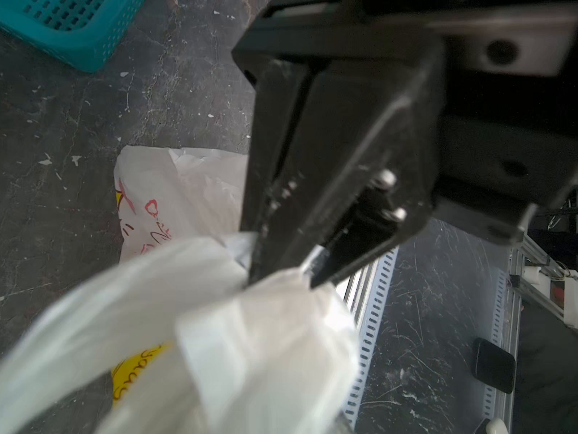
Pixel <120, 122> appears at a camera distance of 11.7 inches.
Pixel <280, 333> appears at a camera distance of 2.3 inches.
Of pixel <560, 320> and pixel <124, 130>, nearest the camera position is pixel <124, 130>.
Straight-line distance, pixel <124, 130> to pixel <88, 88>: 2.2 inches.
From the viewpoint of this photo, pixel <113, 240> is 11.2 inches away.
